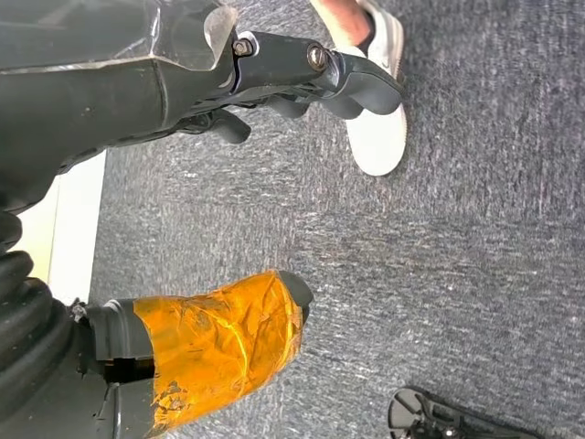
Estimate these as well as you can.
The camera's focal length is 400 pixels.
### Work out how far the point at [183, 158] is from the white shoe located at [378, 144].
Just about 57.4 cm.

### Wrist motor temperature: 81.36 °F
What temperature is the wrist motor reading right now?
81.36 °F

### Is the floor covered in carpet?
Yes, the floor is covered in grey carpet.

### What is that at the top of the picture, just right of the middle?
It's a person's foot in a white shoe.

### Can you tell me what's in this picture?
A black robotic hand, with shiny orange tape around one part, is held above a grey carpet where someone's foot in a white shoe can be seen.

### Compute the depth of the white shoe located at [378, 144] in camera coordinates.
The camera is 62.0 cm from the white shoe located at [378, 144].

